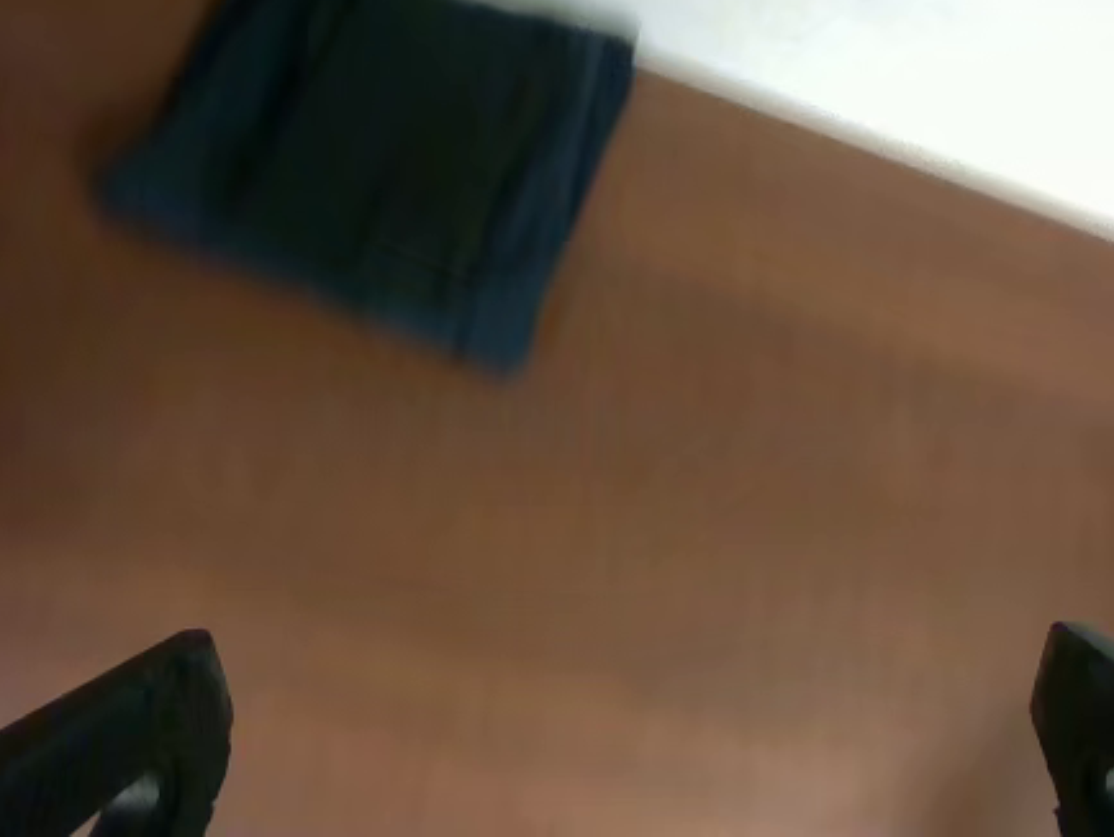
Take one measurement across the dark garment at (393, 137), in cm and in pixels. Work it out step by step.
Physical span ≈ 25.0 cm
Endpoints: (188, 56), (577, 210)
Span in pixels = √((577 − 188)² + (210 − 56)²) = 418 px
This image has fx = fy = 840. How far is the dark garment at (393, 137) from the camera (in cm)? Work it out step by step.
Distance from the camera = focal length × physical span / span in pixels = 840 × 25.0 / 418 = 50.2 cm
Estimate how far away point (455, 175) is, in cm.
48.9
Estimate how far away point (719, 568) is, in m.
0.522
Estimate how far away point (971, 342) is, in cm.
59.9
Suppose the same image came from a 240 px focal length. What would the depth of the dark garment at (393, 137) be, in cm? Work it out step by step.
Distance from the camera = focal length × physical span / span in pixels = 240 × 25.0 / 418 = 14.4 cm
